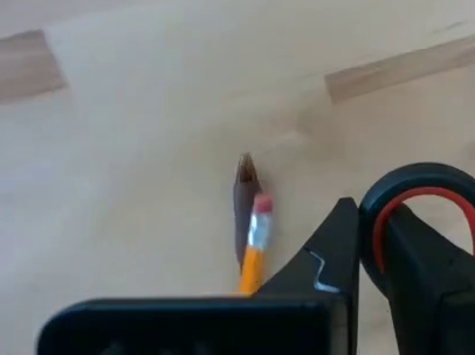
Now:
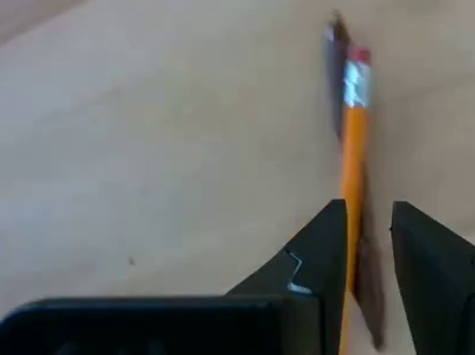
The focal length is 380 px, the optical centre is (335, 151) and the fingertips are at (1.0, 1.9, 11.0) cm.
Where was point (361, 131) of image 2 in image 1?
[257, 268]
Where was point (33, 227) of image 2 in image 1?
out of view
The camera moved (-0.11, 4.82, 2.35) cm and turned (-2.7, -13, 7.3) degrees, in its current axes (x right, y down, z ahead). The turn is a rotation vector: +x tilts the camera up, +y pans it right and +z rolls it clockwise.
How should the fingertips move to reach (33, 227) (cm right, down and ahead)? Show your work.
In image 1: out of view, so can't triangulate
Estimated depth ~ 16.8 cm
Right of the camera ~ -13.6 cm
Down from the camera ~ 3.4 cm
Offset = (right, down, depth) - fingertips = (-13.6, 3.4, 16.8) - (1.0, 1.9, 11.0) = (-14.6, 1.5, 5.8) cm
Is that point where the fingertips would close? no
